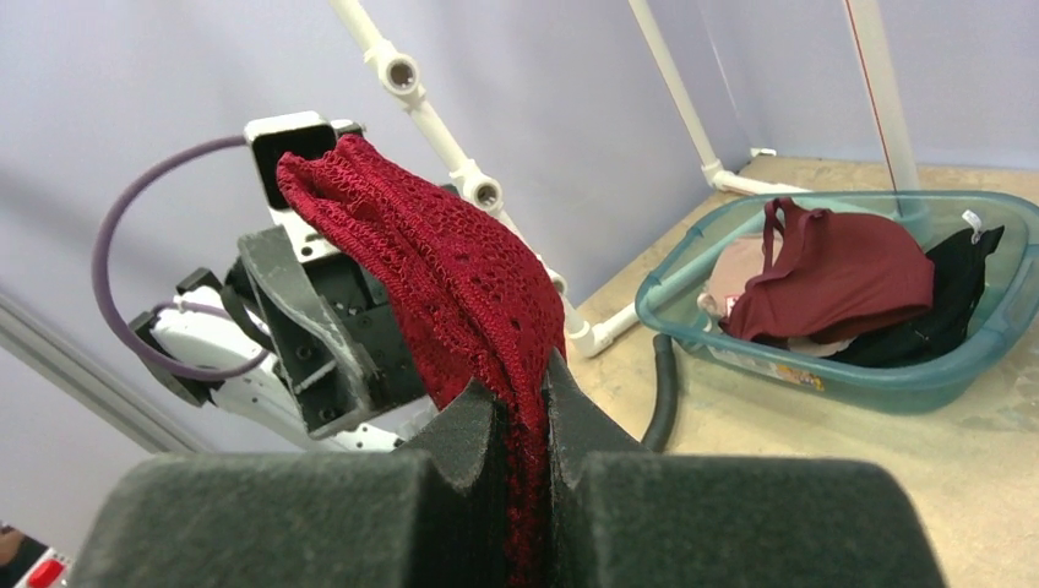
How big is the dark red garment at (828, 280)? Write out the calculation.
Actual size ~ 15.4 cm
Edge pixels: (764, 268), (931, 300)
Apparent size = sqrt((931 - 764)**2 + (300 - 268)**2) = 170 px
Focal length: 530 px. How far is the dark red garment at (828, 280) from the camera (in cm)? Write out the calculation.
Distance = focal length * actual size / apparent size = 530 * 15.4 / 170 = 48.0 cm
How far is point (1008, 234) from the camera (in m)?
0.454
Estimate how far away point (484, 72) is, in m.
0.761
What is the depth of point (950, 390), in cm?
44.3
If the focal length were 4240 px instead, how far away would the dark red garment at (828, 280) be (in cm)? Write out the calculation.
Distance = focal length * actual size / apparent size = 4240 * 15.4 / 170 = 384.1 cm
